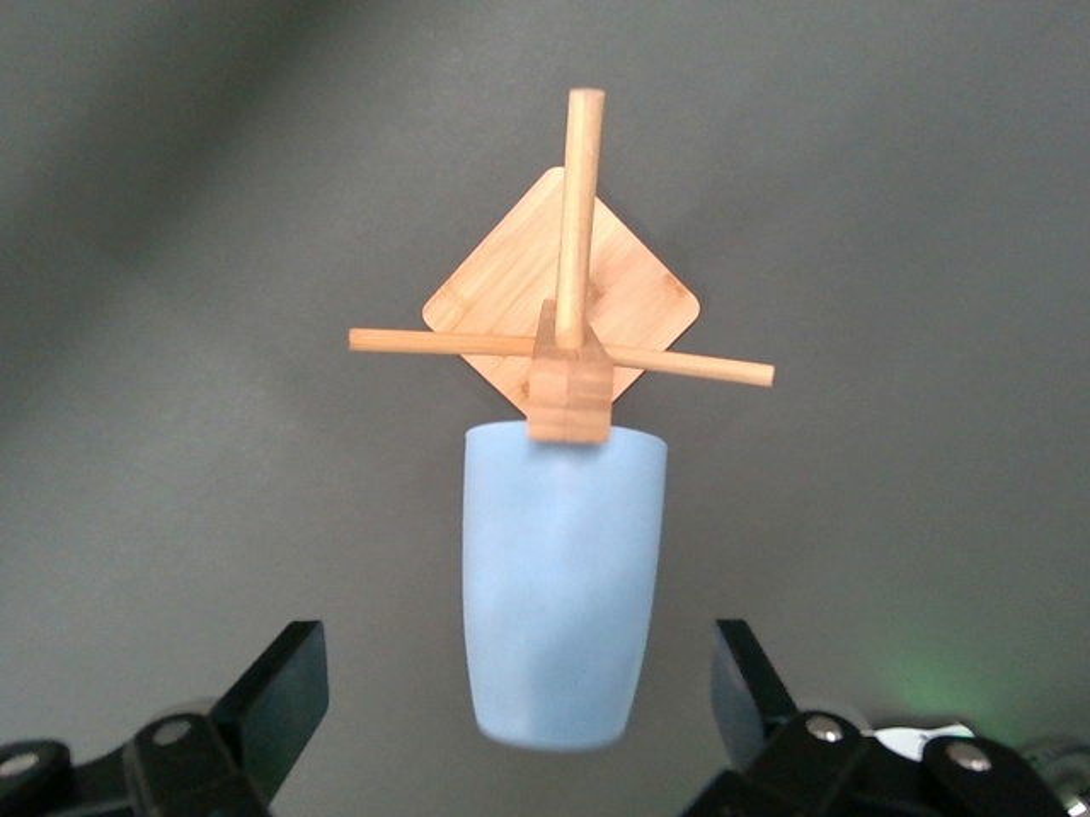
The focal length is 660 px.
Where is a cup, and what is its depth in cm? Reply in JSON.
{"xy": [562, 523], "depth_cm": 21.6}
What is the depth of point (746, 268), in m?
0.519
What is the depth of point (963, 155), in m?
0.501
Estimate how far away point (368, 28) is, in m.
0.482
